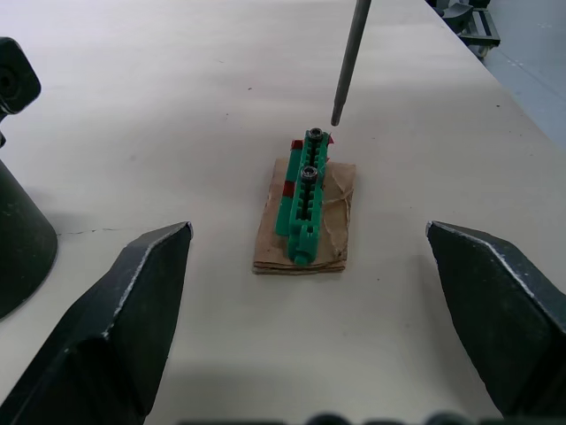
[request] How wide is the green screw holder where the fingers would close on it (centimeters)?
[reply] ~1.2 cm
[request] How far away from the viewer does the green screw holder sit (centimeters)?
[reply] ~9.7 cm
